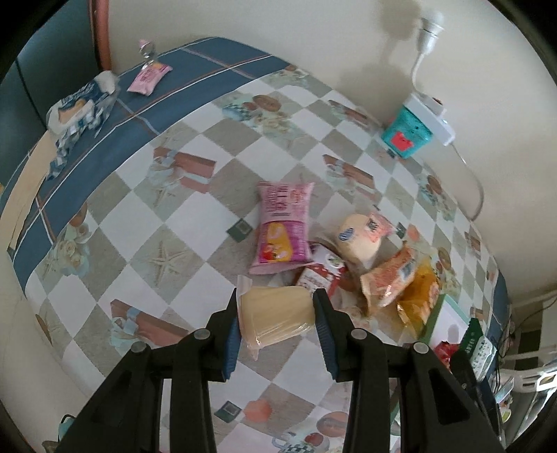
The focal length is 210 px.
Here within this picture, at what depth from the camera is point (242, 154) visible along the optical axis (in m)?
0.264

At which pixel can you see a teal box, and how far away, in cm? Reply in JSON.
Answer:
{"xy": [407, 131], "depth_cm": 30.6}

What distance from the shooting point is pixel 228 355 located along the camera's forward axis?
2.70 inches

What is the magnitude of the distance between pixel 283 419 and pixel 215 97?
0.462m

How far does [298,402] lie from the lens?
7.31 inches

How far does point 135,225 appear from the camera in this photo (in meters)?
0.201

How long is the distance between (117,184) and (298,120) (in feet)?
0.944

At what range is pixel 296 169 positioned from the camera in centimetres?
27.8

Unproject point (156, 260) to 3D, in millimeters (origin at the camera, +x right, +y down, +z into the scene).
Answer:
(-126, 22, 198)

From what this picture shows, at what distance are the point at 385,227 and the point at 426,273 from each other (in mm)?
99

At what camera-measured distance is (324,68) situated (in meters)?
0.358

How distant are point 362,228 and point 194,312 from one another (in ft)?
0.645

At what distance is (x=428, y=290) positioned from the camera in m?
0.222

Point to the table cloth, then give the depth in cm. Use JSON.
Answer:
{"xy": [174, 195], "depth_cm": 22.4}

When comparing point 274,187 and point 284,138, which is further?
point 284,138

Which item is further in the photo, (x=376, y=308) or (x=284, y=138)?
(x=284, y=138)

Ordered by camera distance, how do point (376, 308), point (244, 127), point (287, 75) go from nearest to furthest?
point (376, 308) < point (244, 127) < point (287, 75)

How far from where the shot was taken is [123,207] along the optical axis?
203 millimetres

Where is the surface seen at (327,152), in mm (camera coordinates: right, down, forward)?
(77, -134, 305)

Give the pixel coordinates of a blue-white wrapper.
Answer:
(80, 108)

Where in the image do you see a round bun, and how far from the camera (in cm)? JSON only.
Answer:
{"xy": [359, 240], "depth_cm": 21.9}

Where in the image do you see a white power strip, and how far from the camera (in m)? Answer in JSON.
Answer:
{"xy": [432, 115], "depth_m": 0.259}

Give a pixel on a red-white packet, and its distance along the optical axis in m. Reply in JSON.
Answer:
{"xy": [319, 275], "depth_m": 0.212}
